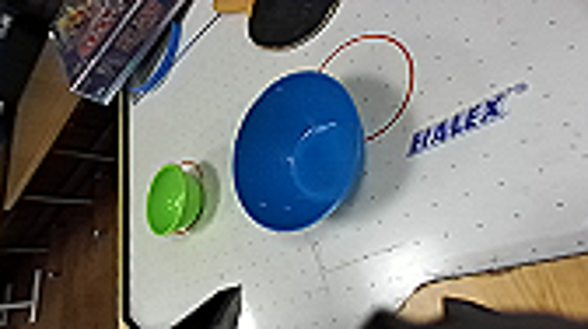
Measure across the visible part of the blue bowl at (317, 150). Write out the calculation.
Real size ≈ 13.9 cm
Endpoints: (236, 150), (362, 150)
Apparent size = 362 − 236 = 126 px
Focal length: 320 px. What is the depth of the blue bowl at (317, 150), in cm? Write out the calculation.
Distance = focal length × real size / apparent size = 320 × 13.9 / 126 = 35.3 cm
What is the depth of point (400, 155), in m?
0.295
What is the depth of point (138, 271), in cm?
57.3
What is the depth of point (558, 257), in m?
0.206
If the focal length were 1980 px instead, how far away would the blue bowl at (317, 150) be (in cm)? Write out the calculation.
Distance = focal length × real size / apparent size = 1980 × 13.9 / 126 = 218.4 cm
